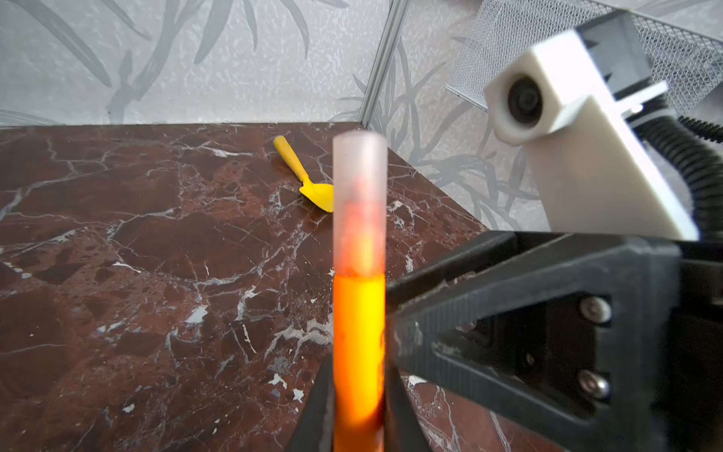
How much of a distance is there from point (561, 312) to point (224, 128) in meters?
0.58

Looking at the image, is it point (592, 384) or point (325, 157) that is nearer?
point (592, 384)

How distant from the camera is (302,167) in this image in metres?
0.47

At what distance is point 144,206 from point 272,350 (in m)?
0.24

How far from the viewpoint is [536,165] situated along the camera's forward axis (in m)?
0.12

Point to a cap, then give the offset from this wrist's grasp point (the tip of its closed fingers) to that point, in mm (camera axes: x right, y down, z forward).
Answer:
(360,196), offset (1, -58, -29)

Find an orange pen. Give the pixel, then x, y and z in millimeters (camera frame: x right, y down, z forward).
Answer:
(358,313), at (-1, 22, 67)

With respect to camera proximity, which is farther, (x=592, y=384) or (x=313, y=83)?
(x=313, y=83)

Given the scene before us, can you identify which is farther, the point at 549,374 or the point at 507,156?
the point at 507,156

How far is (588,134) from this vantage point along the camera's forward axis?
0.304ft

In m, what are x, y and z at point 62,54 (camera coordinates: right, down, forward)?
(-0.423, -0.227, 0.360)

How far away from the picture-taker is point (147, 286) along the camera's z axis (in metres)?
0.26

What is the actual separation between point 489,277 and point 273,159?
0.47 m

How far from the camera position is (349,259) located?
66 millimetres

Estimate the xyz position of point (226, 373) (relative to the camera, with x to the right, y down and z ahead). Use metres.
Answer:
(-0.120, 0.125, 0.228)

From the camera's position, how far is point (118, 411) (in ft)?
0.62

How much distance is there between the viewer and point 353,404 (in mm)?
67

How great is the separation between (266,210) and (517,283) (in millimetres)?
366

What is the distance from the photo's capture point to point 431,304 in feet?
0.28
